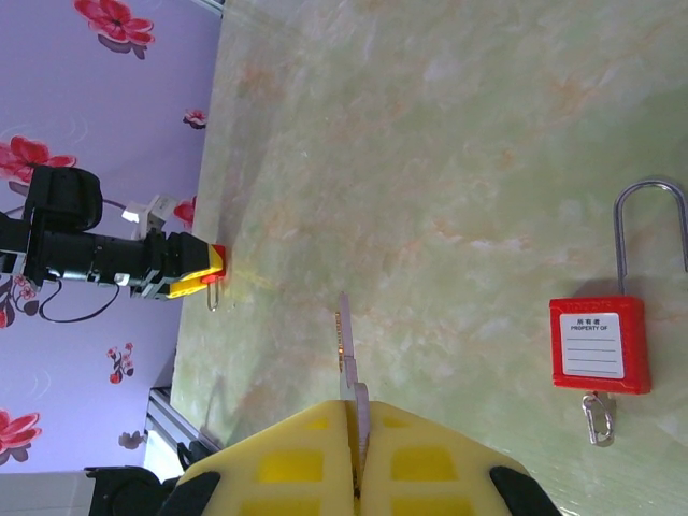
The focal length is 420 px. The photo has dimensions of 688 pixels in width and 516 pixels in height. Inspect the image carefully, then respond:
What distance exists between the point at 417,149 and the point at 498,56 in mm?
85

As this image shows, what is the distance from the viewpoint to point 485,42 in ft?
0.972

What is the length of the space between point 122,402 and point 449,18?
747mm

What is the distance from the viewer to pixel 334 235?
39.8 cm

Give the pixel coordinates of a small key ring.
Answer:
(597, 416)

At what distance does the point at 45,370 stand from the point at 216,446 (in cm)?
33.1

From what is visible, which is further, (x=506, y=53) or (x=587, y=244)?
(x=506, y=53)

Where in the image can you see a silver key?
[344,349]

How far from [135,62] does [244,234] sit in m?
0.420

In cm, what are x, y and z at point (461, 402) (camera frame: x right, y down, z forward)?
(7.5, 9.5, 27.4)

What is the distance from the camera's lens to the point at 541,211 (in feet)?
0.823

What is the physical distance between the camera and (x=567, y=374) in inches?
8.19

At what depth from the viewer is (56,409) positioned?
25.70 inches

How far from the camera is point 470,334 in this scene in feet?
0.906

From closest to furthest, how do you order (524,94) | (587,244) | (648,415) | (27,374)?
1. (648,415)
2. (587,244)
3. (524,94)
4. (27,374)

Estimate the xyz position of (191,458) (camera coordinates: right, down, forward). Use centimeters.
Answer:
(-19.8, 25.5, 53.1)

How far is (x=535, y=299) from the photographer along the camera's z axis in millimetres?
246

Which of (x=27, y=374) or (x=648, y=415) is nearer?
(x=648, y=415)

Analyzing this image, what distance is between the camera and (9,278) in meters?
0.611
